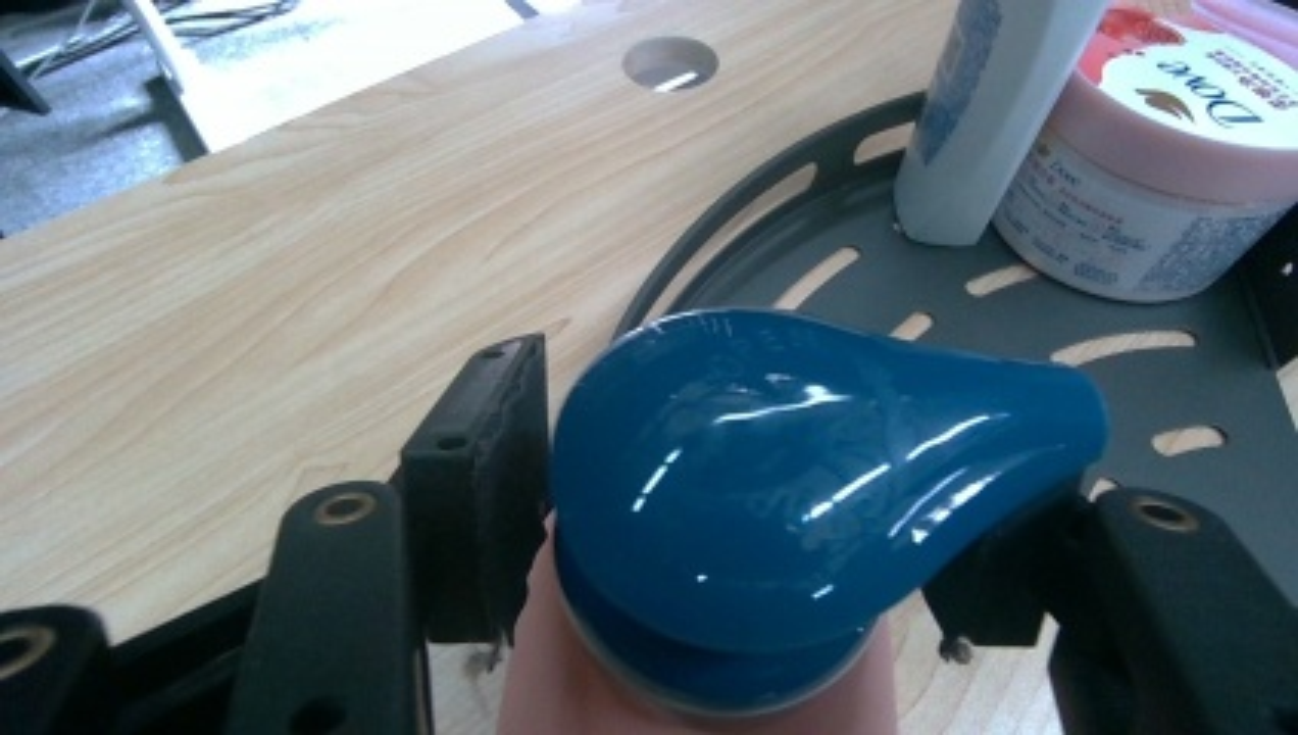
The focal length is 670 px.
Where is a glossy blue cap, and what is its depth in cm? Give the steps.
Position in the image: (794, 451)
Edges: (678, 316), (906, 592)
Span in pixels = sqrt((906 - 678)^2 + (592 - 316)^2) = 358 px
Physical span: about 4.1 cm
Depth = focal length * physical span / span in pixels = 670 * 4.1 / 358 = 7.7 cm
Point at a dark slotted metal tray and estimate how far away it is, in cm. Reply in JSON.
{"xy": [1195, 384], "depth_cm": 23.0}
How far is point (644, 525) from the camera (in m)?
0.070
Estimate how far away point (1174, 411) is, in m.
0.224
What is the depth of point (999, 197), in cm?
24.5
